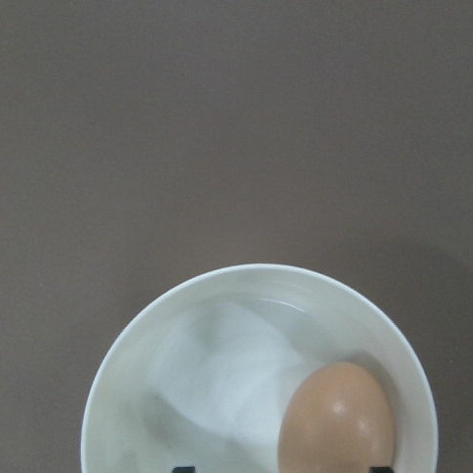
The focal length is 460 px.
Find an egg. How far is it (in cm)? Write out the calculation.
Position in the image: (338, 416)
Edges: (284, 417), (394, 417)
Size in pixels = 394 − 284 = 110 px
Real size ≈ 4.0 cm
Depth = focal length × real size ÷ size in pixels = 460 × 4.0 ÷ 110 = 16.7 cm
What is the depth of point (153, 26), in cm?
20.2
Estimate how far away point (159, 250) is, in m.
0.198
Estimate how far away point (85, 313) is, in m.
0.196
